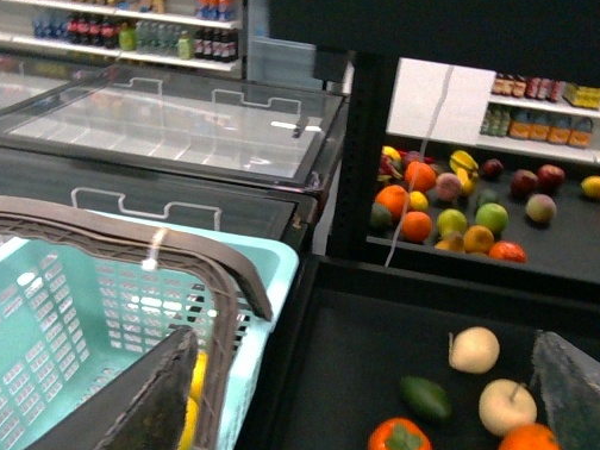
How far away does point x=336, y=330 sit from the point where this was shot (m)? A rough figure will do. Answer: 0.91m.
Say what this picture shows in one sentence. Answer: A store-like setup with a teal shopping basket beside a black display of fruit and vegetables, with shelves of drinks in the background.
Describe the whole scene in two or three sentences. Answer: A teal basket with a brown handle sits at the left, with something yellow inside it, next to a black surface holding a few round pale fruits, a dark green item and orange-red produce. Behind it are glass-topped cases and a pile of colorful fruit and vegetables. Shelves of bottled drinks line the background.
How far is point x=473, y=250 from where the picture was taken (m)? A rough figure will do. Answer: 1.14m.
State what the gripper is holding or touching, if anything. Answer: Nothing that can be seen.
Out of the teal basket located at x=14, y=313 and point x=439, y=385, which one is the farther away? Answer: Point x=439, y=385.
